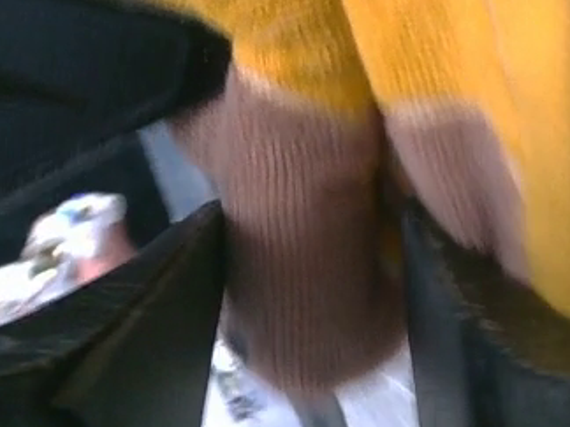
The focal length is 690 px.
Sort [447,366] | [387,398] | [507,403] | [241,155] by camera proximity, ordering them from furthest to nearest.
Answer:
1. [387,398]
2. [241,155]
3. [447,366]
4. [507,403]

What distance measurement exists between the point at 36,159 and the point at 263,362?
0.205 ft

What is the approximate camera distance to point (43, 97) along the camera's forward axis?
0.138 meters

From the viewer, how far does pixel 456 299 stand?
0.302 feet

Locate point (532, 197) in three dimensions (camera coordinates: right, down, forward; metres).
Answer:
(0.034, -0.002, 0.092)

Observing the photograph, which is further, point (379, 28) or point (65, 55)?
point (65, 55)

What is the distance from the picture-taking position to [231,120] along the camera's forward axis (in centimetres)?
13.5

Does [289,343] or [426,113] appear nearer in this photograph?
[426,113]

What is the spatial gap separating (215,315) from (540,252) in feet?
0.223

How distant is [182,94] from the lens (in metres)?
0.141

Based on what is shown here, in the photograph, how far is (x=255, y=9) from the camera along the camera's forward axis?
0.122 metres

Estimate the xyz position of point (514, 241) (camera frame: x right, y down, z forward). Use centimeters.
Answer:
(3.4, 0.4, 10.1)

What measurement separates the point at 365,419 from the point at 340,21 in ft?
0.706

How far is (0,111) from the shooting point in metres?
0.138

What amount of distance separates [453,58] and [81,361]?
6.4 centimetres

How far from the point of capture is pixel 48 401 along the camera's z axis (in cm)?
6.5

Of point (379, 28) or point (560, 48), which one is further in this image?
point (379, 28)

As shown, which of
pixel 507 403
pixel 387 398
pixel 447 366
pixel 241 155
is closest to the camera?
pixel 507 403

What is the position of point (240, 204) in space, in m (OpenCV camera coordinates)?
(-0.009, -0.002, 0.139)

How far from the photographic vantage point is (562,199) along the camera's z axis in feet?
0.286

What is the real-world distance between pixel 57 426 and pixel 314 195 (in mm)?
73

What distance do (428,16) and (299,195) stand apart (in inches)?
1.81

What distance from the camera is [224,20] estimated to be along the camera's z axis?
0.420 feet
